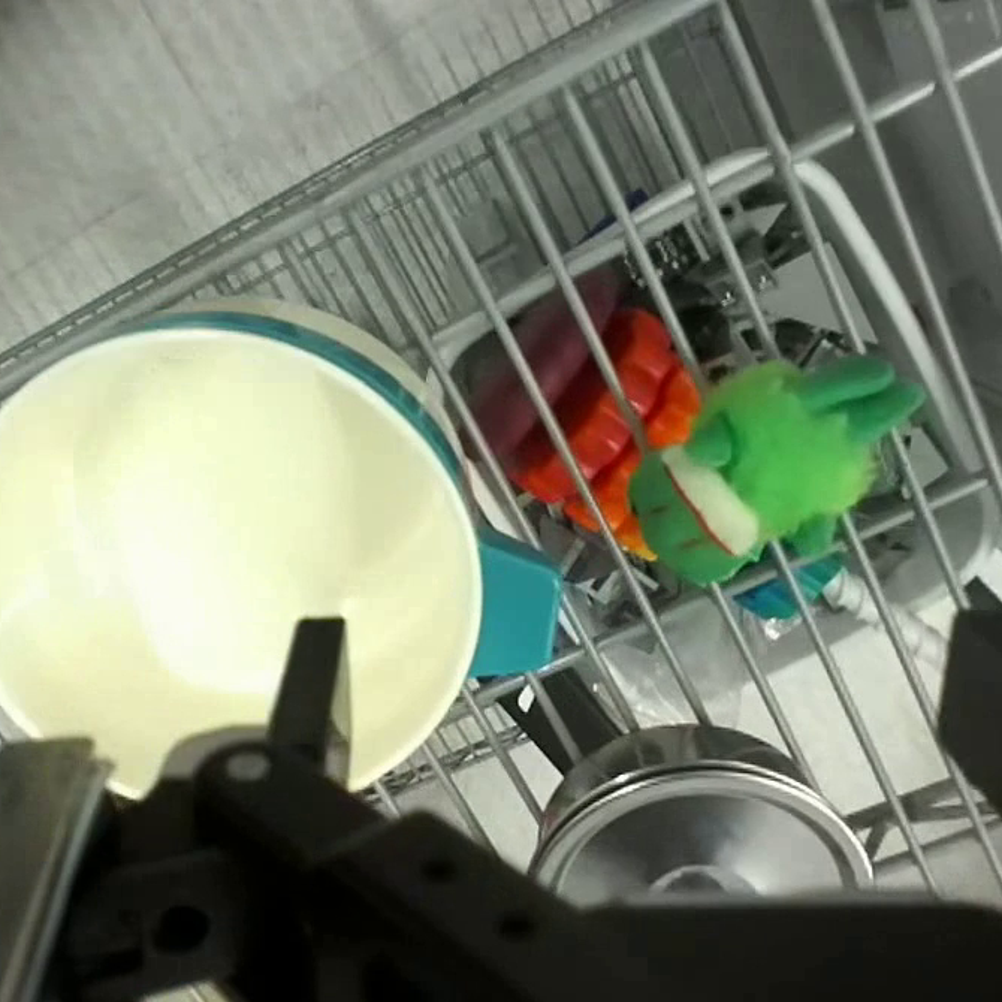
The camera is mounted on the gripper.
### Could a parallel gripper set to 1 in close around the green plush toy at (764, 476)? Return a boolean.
false

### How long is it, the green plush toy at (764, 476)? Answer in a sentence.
It's 2.9 in long.

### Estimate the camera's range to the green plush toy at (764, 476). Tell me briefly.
Depth: 10.9 in.

